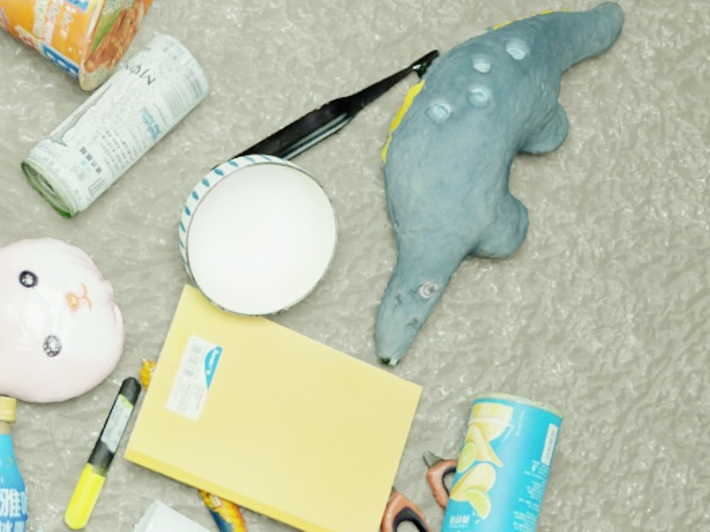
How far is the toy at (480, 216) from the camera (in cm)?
96.1
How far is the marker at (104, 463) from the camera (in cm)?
93.2
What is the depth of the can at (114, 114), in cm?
92.2
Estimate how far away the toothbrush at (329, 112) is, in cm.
96.8
